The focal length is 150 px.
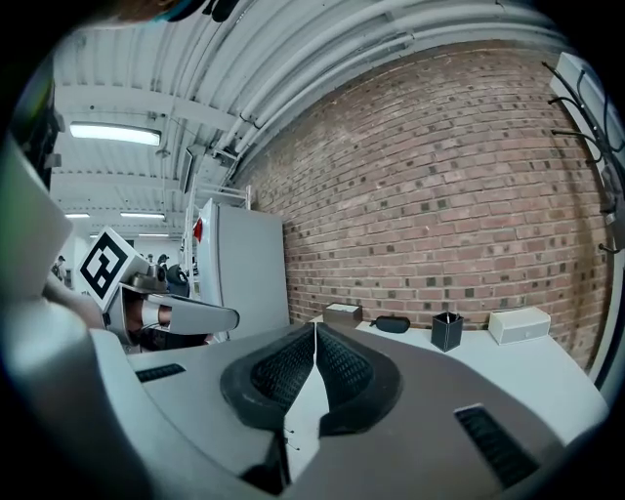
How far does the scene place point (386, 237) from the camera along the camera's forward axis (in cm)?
71.4

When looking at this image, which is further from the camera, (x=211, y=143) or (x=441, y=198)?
(x=211, y=143)

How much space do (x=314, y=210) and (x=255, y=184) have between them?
3.462 feet

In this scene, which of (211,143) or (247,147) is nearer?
(247,147)

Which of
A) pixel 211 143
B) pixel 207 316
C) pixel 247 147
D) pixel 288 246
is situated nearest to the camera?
pixel 207 316

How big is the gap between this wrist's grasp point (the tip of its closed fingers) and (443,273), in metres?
0.73

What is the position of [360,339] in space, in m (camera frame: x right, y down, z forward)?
(0.029, 0.057, 0.084)

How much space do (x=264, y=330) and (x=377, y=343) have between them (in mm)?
1042

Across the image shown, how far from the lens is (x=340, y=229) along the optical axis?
34.92 inches

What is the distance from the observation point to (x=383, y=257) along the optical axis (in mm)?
723

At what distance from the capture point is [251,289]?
2.899 feet

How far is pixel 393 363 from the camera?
0.183 feet

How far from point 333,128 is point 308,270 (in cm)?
107.1

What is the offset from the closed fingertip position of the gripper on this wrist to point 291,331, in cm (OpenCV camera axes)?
(-1.0, 0.4, -1.2)

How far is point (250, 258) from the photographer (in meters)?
0.90

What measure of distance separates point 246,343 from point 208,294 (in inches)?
38.57

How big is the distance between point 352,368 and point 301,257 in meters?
1.04

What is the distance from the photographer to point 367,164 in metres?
0.76

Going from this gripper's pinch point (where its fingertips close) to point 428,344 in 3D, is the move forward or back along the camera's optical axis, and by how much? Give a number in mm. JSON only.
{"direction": "forward", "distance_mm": 334}

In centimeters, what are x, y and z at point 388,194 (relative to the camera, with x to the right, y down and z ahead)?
(38.0, -29.1, 69.9)

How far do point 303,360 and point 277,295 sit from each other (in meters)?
1.01

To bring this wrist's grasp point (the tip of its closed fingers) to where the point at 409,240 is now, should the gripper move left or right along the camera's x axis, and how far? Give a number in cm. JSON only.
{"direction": "right", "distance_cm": 46.1}

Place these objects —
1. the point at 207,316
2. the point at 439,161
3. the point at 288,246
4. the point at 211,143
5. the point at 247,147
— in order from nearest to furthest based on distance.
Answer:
the point at 207,316
the point at 439,161
the point at 288,246
the point at 247,147
the point at 211,143

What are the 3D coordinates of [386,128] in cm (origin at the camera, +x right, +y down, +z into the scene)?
(41.5, -71.6, 66.9)

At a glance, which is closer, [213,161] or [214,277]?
[214,277]

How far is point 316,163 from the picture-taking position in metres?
1.00

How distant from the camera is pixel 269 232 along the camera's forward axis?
1.03 meters
